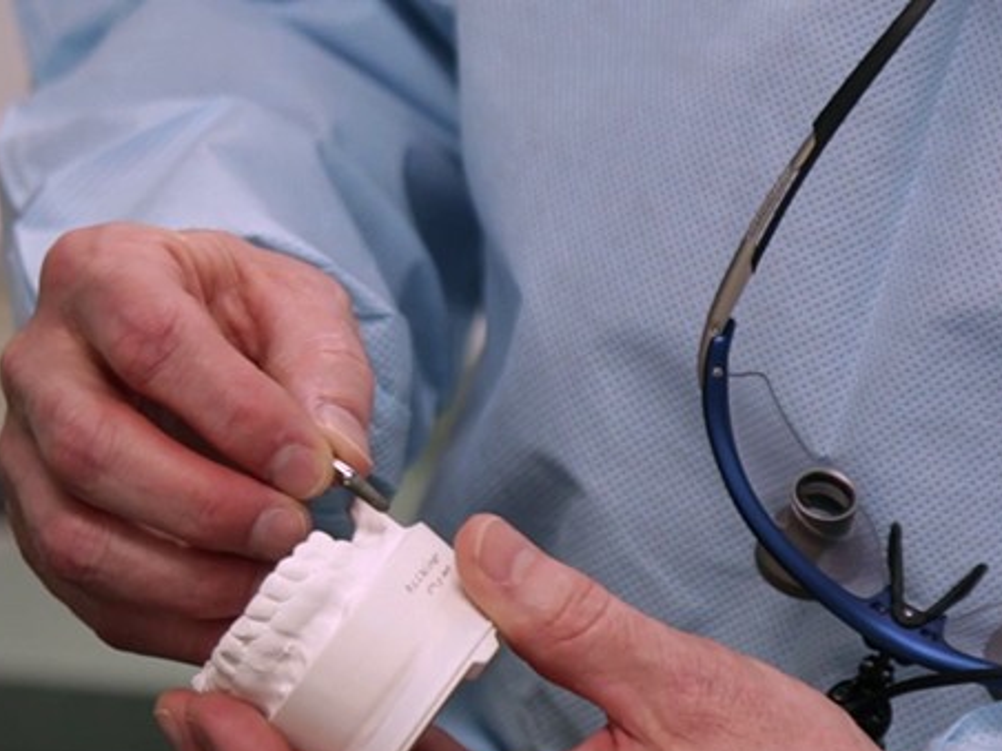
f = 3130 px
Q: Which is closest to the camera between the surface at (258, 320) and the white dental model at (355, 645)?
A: the white dental model at (355, 645)
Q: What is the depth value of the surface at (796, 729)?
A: 70.6 centimeters
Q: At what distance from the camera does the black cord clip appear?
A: 74.7 centimeters
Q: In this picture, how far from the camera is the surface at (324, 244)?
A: 85.1 centimeters
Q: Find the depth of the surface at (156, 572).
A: 76.3 centimeters
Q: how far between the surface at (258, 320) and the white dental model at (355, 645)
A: 14.9 centimeters
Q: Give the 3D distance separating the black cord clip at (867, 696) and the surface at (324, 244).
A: 21.0 centimeters
